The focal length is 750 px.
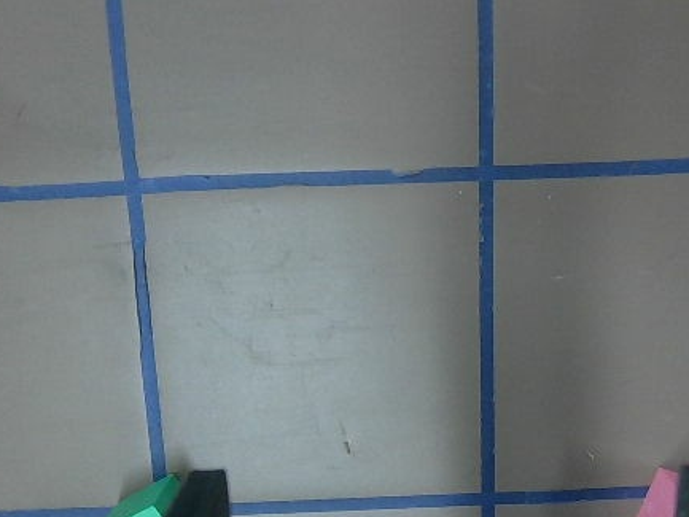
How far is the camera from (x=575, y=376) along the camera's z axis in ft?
1.704

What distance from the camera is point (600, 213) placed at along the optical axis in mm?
503

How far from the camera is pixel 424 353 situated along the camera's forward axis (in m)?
0.523

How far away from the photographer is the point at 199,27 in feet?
1.644

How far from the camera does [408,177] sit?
1.663 ft

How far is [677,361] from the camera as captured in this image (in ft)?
1.686

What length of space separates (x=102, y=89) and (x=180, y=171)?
0.072 m

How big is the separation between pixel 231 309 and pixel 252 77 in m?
0.158

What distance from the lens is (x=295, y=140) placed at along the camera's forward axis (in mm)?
507

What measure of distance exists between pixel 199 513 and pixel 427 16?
0.426m

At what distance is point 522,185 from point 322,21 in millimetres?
171

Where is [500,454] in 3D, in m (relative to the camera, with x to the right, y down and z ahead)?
(0.114, 0.143, 0.530)

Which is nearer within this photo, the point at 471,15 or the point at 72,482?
the point at 471,15

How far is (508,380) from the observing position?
522 mm

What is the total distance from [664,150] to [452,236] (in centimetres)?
15.4

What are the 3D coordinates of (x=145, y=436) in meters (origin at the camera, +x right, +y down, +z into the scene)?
(-0.143, 0.129, 0.541)

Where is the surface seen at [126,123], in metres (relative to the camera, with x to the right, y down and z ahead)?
(-0.144, -0.089, 0.512)

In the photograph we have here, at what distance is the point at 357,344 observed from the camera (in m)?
0.524

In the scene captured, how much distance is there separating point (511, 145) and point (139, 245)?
0.263 meters

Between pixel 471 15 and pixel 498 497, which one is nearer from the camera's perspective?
pixel 471 15
